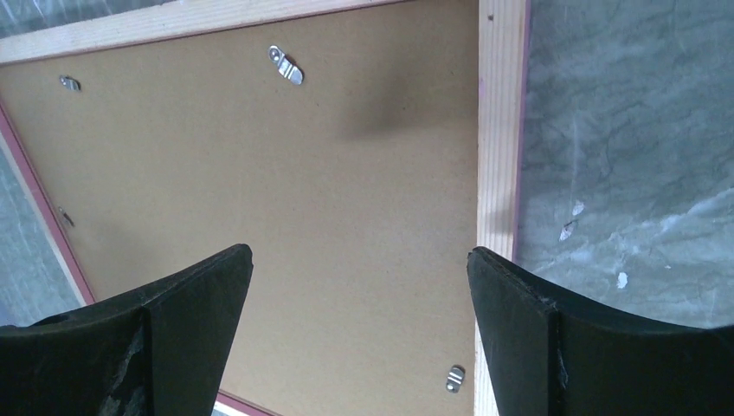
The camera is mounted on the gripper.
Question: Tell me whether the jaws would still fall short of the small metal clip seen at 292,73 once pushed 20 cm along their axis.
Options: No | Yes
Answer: No

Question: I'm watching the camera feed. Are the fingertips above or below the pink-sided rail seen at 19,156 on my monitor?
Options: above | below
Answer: below

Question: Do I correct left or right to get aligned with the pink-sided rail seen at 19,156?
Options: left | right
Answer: left

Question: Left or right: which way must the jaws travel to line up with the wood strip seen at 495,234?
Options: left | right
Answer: right

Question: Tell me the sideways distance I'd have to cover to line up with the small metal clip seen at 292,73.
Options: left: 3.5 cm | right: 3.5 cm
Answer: left: 3.5 cm

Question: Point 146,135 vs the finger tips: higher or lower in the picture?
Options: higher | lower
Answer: higher

